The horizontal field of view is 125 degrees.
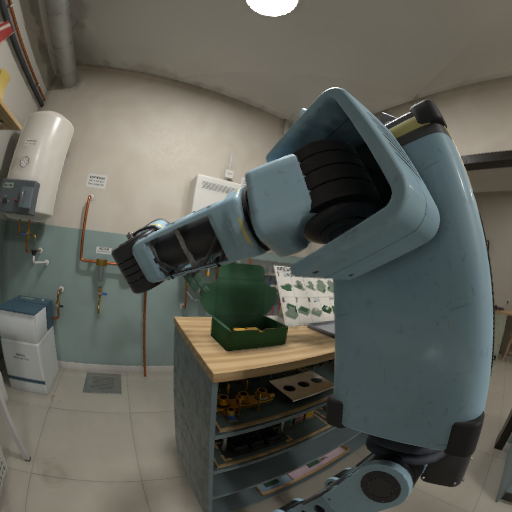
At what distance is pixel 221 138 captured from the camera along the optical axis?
2060 millimetres

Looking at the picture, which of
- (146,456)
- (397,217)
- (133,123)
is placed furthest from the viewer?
(133,123)

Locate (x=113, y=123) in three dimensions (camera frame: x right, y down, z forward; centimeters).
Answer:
(-123.0, -114.4, 154.0)

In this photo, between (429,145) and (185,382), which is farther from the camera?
(185,382)

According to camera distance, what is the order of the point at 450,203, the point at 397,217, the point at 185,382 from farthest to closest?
the point at 185,382, the point at 450,203, the point at 397,217

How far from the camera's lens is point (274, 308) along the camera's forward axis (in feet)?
8.080

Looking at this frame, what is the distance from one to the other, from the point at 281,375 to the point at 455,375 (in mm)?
910

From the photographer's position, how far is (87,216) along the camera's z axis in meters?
1.520

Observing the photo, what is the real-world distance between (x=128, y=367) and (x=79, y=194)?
1528 mm

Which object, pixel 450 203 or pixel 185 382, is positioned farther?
pixel 185 382

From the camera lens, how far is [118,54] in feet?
4.178

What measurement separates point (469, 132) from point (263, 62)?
178.9cm

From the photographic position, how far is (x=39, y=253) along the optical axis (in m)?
1.312

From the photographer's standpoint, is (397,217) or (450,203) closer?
(397,217)

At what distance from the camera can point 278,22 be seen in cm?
105.5

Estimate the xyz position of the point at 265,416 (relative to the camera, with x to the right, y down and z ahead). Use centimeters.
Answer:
(3.1, 53.1, 65.1)

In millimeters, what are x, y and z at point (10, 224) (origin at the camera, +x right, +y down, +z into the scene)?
(-1998, -256, 1144)

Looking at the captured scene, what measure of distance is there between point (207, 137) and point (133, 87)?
2.990 feet

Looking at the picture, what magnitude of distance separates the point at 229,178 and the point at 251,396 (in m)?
1.842

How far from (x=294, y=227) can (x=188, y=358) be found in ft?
2.225

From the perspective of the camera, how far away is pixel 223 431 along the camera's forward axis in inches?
22.04

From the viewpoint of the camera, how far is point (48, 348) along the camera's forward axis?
1169 millimetres

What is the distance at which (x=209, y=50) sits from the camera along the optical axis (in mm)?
1383
